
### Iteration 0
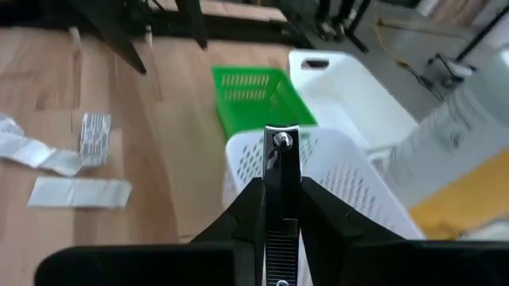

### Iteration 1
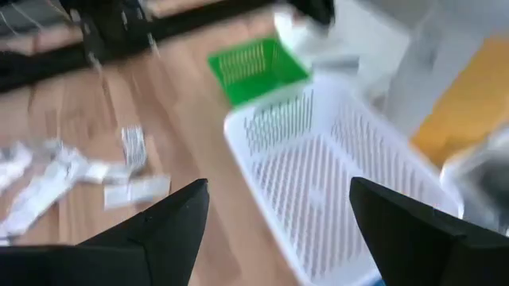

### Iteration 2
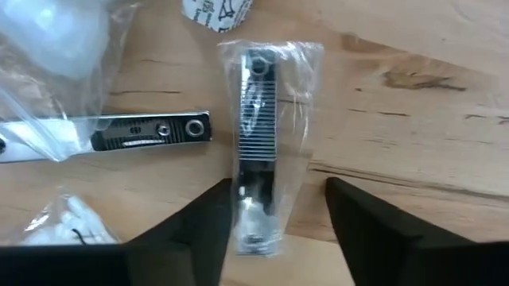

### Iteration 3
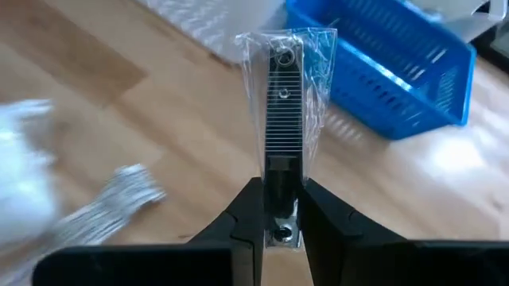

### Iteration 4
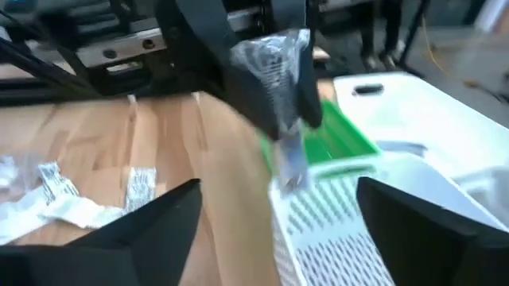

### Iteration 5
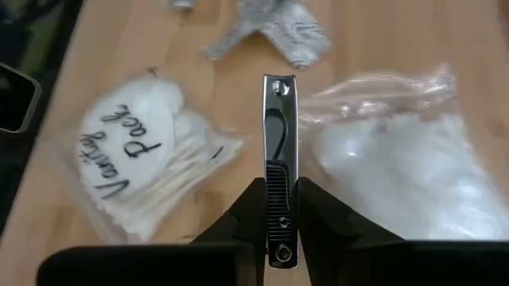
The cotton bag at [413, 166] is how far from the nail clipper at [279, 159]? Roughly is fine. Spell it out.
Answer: Sixty-two millimetres.
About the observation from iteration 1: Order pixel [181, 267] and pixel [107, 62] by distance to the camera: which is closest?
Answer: Pixel [181, 267].
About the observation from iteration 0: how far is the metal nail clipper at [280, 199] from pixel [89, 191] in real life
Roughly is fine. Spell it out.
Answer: Two hundred thirty-five millimetres.
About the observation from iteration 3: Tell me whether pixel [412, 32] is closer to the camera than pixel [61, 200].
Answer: No.
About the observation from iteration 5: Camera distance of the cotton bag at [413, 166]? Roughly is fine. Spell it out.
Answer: One hundred fifteen millimetres.
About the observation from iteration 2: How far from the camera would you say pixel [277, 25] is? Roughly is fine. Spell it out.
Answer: Seventy-nine millimetres.
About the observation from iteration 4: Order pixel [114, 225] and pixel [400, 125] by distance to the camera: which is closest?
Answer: Pixel [114, 225].
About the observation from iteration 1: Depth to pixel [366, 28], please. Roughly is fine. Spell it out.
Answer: Four hundred four millimetres.
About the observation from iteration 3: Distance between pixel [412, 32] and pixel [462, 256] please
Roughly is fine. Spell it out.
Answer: Two hundred seventy-five millimetres.
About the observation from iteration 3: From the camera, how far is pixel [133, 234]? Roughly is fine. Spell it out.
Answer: One hundred forty-six millimetres.
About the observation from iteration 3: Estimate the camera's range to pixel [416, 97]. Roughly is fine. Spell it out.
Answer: One hundred eighty-one millimetres.
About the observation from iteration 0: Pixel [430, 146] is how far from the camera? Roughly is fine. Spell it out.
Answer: Two hundred thirty-eight millimetres.
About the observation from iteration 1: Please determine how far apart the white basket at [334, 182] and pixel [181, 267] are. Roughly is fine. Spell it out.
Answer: Two hundred sixty-three millimetres.
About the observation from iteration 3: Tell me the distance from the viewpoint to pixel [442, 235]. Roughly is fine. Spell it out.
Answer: Two hundred twelve millimetres.
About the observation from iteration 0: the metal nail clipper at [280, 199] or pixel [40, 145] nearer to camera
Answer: The metal nail clipper at [280, 199].
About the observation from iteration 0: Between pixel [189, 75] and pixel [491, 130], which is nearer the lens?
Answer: Pixel [491, 130].
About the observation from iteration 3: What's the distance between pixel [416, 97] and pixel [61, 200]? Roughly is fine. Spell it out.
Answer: Two hundred thirty-five millimetres.
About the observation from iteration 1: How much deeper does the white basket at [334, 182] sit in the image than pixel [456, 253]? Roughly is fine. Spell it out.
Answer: Two hundred fifty-seven millimetres.
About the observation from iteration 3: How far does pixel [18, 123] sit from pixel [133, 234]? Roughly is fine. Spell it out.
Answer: Eighty-five millimetres.
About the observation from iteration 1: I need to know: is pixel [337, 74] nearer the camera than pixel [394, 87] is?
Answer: No.
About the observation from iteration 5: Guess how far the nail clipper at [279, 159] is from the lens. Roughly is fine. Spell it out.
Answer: One hundred three millimetres.
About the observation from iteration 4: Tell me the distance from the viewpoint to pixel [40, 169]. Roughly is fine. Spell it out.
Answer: Three hundred two millimetres.
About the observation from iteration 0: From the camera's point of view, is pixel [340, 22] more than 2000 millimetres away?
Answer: Yes.
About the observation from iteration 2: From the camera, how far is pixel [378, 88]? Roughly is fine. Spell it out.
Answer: Eighty-nine millimetres.
